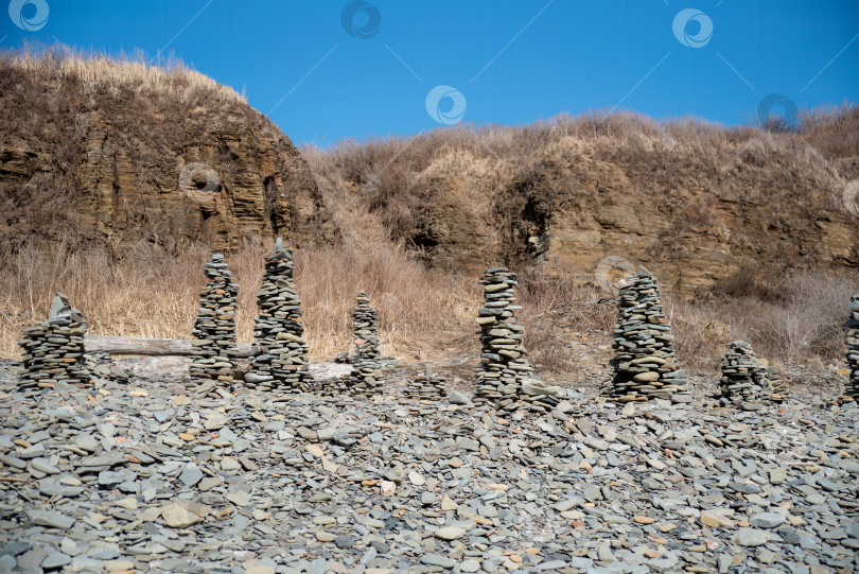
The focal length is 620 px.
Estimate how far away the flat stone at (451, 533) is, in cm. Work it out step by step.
Opposite edges: (434, 533), (465, 533)
Physical span: about 27.7 cm
Apparent span = 465 - 434 = 31 px
Depth = focal length * physical span / apparent span = 620 * 27.7 / 31 = 554.0 cm
